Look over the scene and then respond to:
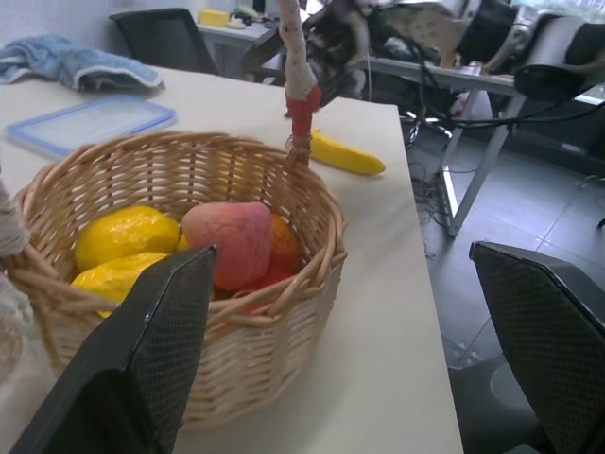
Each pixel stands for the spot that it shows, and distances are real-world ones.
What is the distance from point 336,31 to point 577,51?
0.734 feet

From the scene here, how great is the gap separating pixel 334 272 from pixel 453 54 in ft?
1.021

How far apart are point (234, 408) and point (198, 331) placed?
0.137 metres

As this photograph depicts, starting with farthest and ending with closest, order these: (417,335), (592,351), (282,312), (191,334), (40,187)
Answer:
(417,335) → (40,187) → (282,312) → (191,334) → (592,351)

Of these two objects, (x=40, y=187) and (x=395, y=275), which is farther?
(x=395, y=275)

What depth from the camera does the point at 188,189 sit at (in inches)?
12.92

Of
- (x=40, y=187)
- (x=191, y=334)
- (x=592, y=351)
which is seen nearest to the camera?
(x=592, y=351)

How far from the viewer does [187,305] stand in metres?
0.079

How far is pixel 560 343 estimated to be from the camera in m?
0.068

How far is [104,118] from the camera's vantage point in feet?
1.821

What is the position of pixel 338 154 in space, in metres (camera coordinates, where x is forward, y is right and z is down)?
(0.523, 0.051, -0.103)

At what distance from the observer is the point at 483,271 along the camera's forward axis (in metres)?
0.097

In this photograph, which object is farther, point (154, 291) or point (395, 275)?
point (395, 275)

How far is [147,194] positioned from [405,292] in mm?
242

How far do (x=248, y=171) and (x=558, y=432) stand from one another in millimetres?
267

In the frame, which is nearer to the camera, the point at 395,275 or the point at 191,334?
the point at 191,334

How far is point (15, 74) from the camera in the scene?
0.651 meters

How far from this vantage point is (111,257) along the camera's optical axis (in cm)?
24.1

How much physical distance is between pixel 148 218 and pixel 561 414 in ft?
0.828

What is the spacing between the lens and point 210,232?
0.218m

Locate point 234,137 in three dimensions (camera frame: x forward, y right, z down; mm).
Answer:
(291, -52, -71)

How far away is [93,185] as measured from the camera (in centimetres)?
27.2

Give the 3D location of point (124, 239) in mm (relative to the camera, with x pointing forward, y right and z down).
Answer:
(247, -118, 8)
